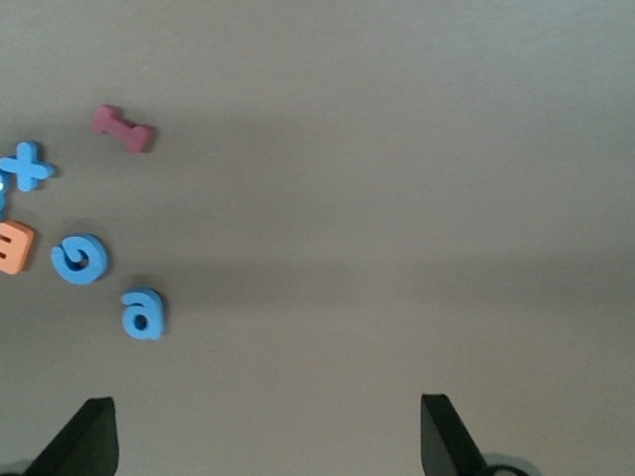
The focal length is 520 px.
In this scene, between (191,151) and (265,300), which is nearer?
(191,151)

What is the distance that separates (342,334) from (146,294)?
0.127 metres

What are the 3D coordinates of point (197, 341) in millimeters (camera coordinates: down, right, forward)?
(68, -79, 339)

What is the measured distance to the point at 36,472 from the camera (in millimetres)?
114

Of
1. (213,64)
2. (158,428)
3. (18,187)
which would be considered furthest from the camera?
(158,428)

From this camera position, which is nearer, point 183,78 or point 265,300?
point 183,78

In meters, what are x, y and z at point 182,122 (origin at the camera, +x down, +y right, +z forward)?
(-0.067, -0.078, 0.296)

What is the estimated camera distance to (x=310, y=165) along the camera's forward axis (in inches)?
11.89

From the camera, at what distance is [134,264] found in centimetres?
32.4

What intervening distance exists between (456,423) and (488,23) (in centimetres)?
22.6

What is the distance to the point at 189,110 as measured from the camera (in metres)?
0.294

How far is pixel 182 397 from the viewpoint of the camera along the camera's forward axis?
352 mm

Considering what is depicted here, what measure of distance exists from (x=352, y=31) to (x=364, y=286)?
0.494ft

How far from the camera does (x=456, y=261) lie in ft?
1.044

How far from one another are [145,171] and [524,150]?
22.2cm

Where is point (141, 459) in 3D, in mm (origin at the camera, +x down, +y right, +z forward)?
(157, -126, 368)

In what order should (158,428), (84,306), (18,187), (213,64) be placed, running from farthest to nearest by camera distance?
(158,428)
(84,306)
(18,187)
(213,64)

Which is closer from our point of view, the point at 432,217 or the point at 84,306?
the point at 432,217

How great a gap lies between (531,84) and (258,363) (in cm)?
23.6

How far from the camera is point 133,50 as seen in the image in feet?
0.931

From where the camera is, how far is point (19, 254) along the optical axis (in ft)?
1.032

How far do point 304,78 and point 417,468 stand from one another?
0.272 meters

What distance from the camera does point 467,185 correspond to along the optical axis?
11.96 inches
